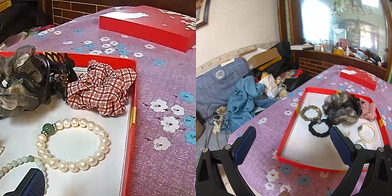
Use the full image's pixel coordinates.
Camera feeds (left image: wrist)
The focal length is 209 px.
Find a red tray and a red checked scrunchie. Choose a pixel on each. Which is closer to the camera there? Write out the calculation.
Red tray: pixel (129, 151), depth ≈ 18.7 cm
Red checked scrunchie: pixel (101, 86), depth ≈ 23.2 cm
Comparison: 18.7 < 23.2
Closer: red tray
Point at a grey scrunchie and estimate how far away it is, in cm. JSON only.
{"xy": [11, 86], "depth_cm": 18.9}
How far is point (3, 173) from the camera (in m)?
0.17
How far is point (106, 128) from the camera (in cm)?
22.4
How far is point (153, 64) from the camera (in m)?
0.36
